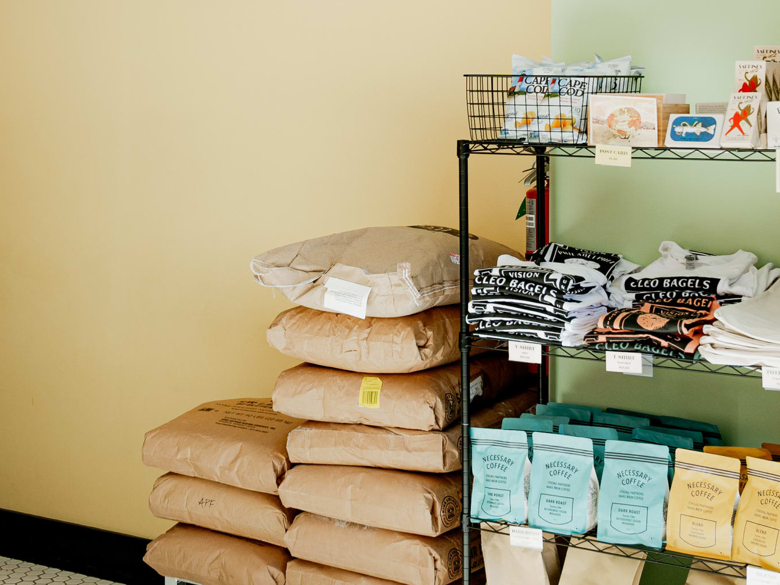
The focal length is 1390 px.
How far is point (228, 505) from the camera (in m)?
3.816
